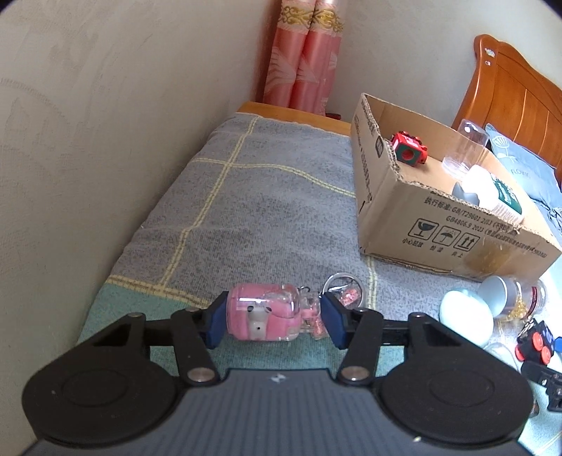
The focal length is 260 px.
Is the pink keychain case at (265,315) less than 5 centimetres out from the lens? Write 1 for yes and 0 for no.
0
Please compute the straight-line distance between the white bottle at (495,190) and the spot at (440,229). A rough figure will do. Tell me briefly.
Around 15 centimetres, point to point.
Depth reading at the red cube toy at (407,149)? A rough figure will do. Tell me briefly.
Depth: 30 centimetres.
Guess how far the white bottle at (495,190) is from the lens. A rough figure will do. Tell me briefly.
About 23 centimetres from the camera.
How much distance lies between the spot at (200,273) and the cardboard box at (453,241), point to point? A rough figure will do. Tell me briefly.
19 centimetres
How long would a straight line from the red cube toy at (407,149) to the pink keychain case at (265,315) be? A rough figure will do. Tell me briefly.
Straight line: 29 centimetres.
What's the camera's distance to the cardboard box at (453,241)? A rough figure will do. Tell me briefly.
Approximately 18 centimetres.
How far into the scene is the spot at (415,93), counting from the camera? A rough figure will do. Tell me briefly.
Approximately 104 centimetres.
